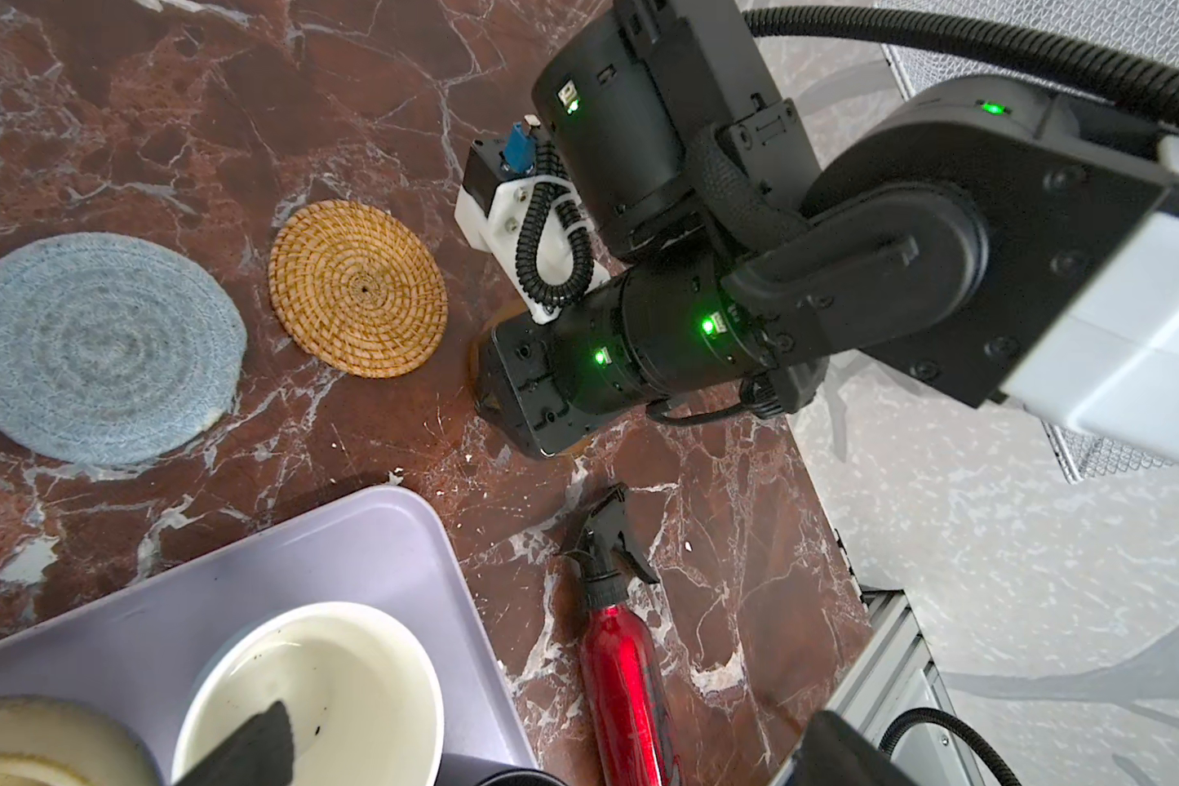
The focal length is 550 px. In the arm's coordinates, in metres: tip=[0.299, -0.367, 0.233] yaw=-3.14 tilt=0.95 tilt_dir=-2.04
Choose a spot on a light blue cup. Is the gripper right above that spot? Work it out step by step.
Light blue cup: at (347, 707)
Spot straight below the gripper: (295, 684)
Gap right in the picture ≈ 0.021 m
Gap up in the picture ≈ -0.009 m
Picture right, in the arm's axes = (cos(yaw), sin(yaw)) = (cos(-3.14), sin(-3.14)) = (-1.000, -0.002)
Picture up, in the arm's axes = (-sin(yaw), cos(yaw)) = (0.002, -1.000)
Move = gap right × picture right + gap up × picture up = 0.021 × (-1.000, -0.002) + (-0.009) × (0.002, -1.000) = (-0.021, 0.009) m
New position = tip + move = (0.299, -0.367) + (-0.021, 0.009) = (0.278, -0.358) m
Length of the move = √((-0.021)² + 0.009²) = 0.023 m
Lined up (within 0.02 m)? 0.023 ≥ 0.02, so no
